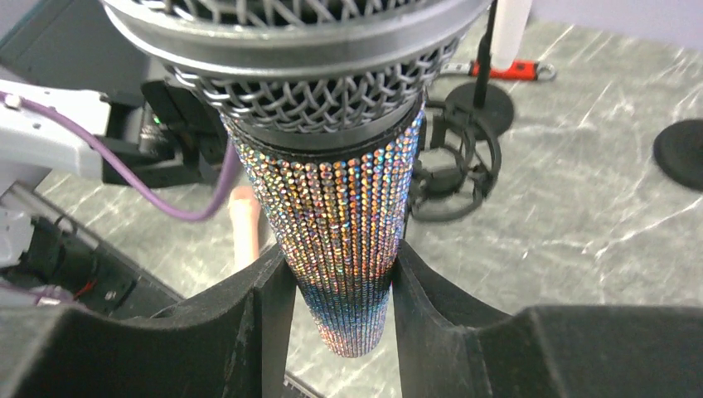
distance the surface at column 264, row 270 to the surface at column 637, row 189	554 millimetres.
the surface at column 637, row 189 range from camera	481 millimetres.
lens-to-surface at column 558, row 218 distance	484 millimetres.
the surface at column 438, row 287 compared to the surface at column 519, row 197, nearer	The surface at column 438, row 287.
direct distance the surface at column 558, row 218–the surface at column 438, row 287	468 millimetres.
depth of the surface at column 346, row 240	89 millimetres.
